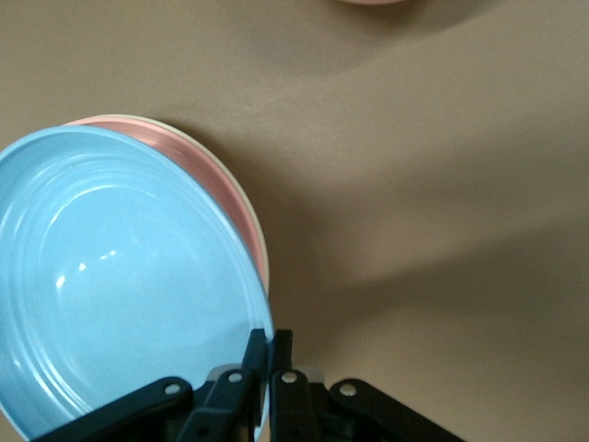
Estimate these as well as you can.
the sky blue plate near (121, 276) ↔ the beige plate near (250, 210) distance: 7.6 cm
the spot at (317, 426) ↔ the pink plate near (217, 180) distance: 14.5 cm
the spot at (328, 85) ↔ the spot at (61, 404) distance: 22.8 cm
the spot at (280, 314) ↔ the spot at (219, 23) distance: 19.9 cm
